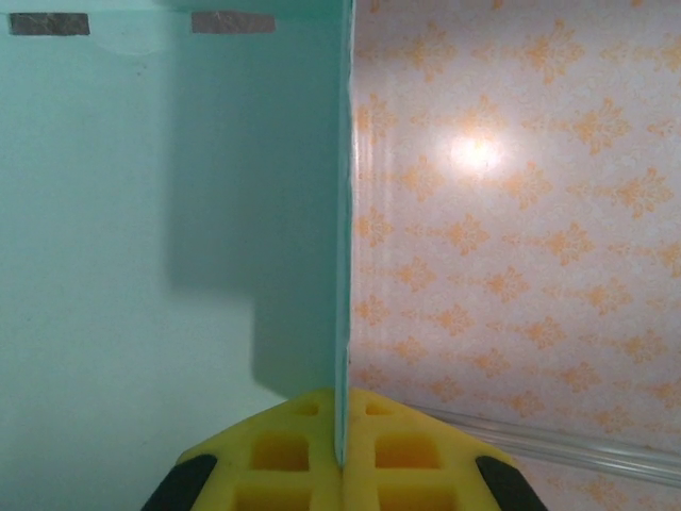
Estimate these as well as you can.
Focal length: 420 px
depth of the surface at (x=427, y=201)
Use mm. No need to be exact. Leave out the unit. 531
Which has the larger distance to the camera, the surface at (x=393, y=287) or the surface at (x=662, y=244)? surface at (x=393, y=287)
Where along the depth axis is the surface at (x=620, y=411), counting from the camera? Use mm. No need to be exact. Leave out the unit. 609
Tell me which of the surface at (x=512, y=183) and the surface at (x=507, y=371) is more distant from the lens. surface at (x=507, y=371)
Measure the straight-line distance from the surface at (x=620, y=411) to the surface at (x=427, y=201). Use mm. No need to be exact. Leave out the unit. 433
